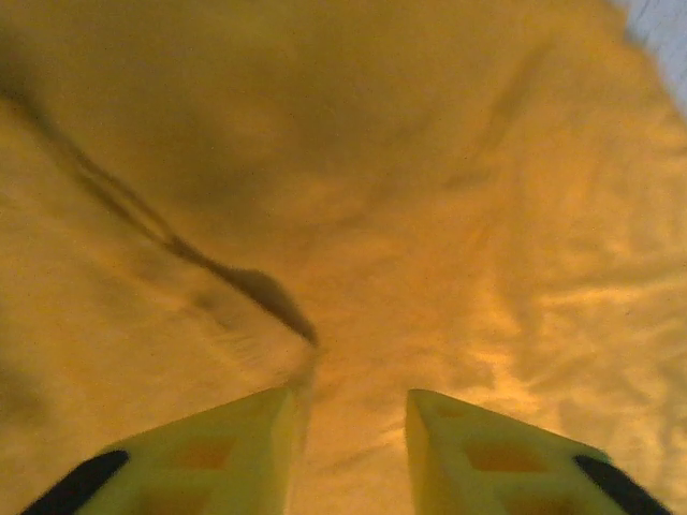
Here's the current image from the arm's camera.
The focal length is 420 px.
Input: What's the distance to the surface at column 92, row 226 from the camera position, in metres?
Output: 0.110 metres
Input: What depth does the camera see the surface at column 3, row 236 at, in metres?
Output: 0.104 metres
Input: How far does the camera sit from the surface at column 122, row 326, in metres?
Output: 0.119 metres
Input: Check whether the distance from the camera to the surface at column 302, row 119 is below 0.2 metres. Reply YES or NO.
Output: YES
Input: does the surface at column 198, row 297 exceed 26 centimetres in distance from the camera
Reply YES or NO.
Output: NO
